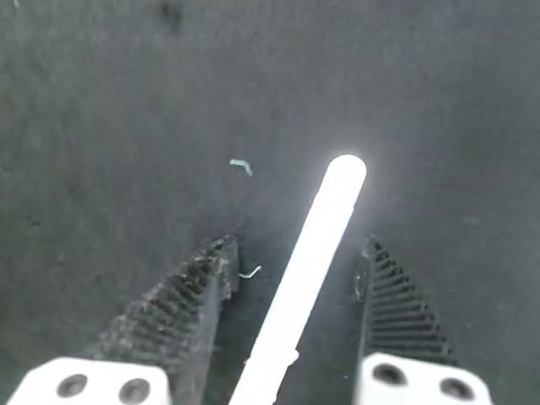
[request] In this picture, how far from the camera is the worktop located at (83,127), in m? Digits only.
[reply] 0.115
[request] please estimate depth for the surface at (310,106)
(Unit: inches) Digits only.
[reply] 5.0
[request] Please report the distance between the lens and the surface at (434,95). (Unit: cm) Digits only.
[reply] 13.3
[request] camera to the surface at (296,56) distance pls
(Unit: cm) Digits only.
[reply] 12.4
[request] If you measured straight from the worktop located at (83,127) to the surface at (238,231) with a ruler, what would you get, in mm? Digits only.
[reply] 56
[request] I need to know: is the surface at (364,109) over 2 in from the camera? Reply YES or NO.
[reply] YES
